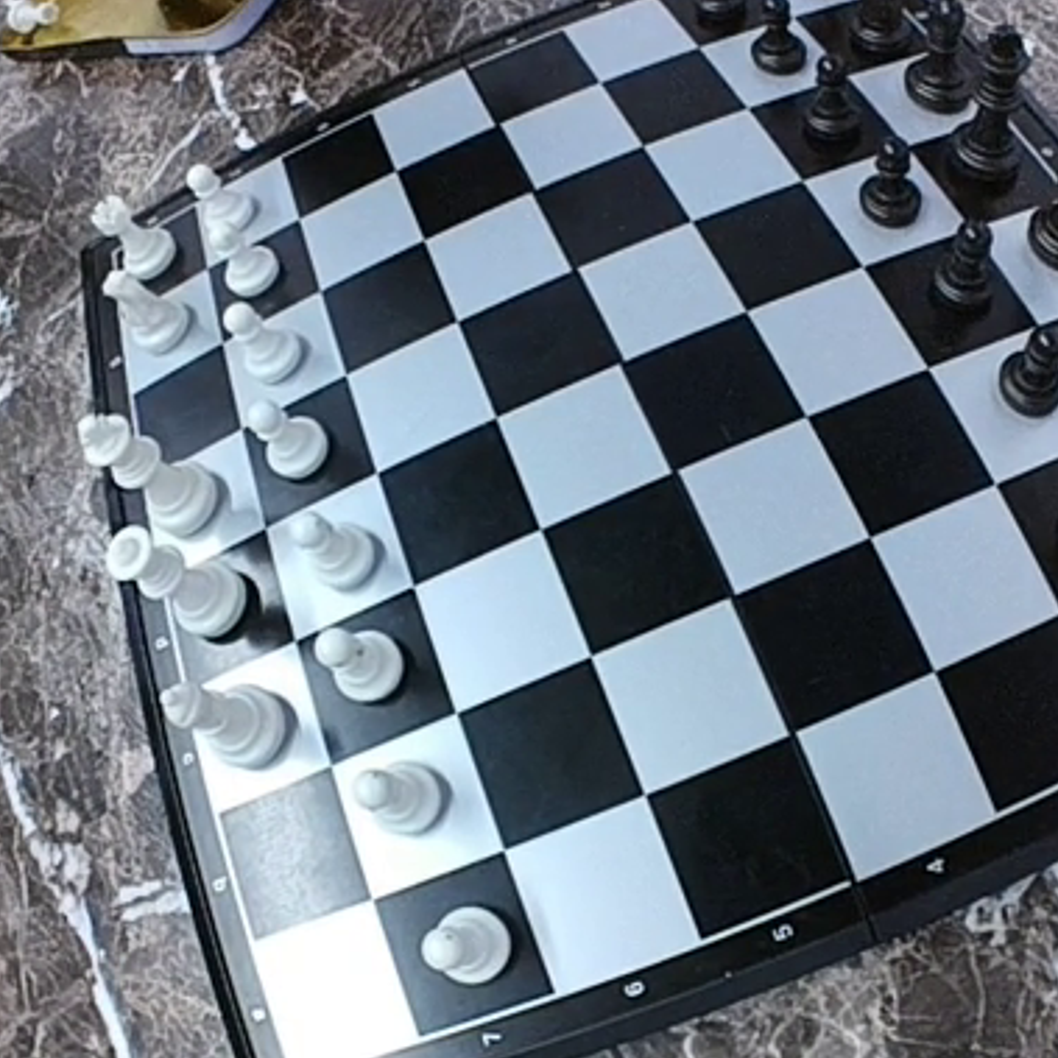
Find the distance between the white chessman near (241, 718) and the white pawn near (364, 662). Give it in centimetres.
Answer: 3.2 centimetres
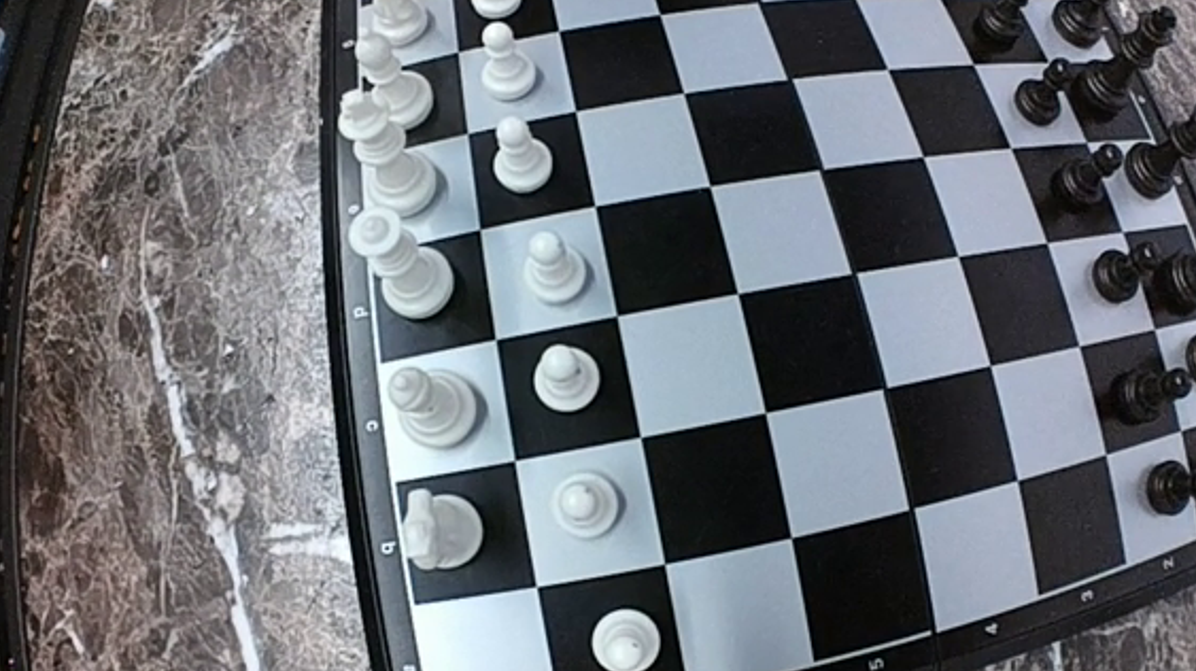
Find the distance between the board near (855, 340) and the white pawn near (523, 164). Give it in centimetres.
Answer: 9.8 centimetres
